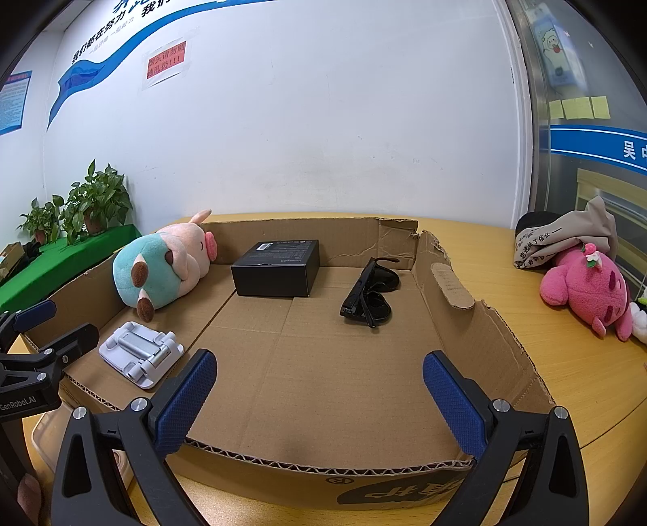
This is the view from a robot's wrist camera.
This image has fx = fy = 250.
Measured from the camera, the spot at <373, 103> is 63.0cm away.
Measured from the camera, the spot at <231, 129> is 72.4cm away.
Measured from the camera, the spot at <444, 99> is 57.5cm away.
